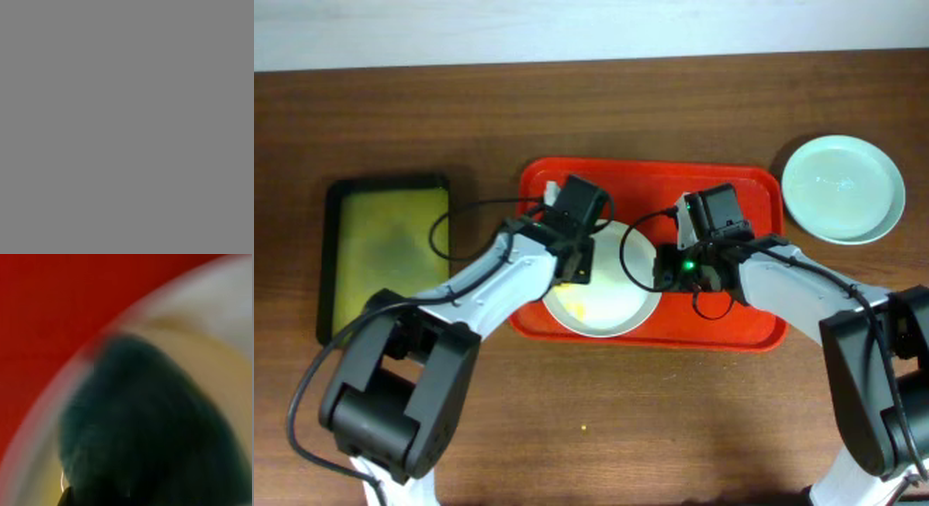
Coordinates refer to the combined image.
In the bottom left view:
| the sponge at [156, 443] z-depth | 109 mm |
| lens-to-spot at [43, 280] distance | 107 mm |
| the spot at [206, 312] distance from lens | 105 mm |
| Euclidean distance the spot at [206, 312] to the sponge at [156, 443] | 40 mm |
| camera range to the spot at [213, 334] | 106 mm |
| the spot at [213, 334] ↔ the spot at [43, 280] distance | 52 mm |
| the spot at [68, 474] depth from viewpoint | 108 mm |
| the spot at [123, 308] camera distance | 107 mm |
